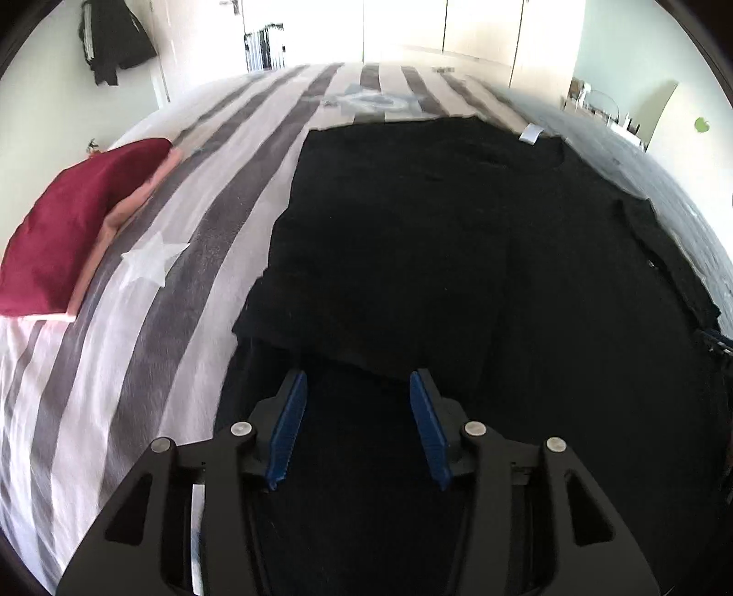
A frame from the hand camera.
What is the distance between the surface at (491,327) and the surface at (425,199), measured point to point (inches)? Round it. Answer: Around 4 inches, point to point.
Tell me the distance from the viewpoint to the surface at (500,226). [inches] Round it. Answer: Depth: 7 inches.
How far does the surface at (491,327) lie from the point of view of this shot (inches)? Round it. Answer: It's roughly 5 inches from the lens.
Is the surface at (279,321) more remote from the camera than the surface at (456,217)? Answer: No.
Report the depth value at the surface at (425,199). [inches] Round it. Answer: The surface at (425,199) sits about 7 inches away.
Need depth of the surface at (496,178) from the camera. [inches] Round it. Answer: The camera is 8 inches from the surface at (496,178).
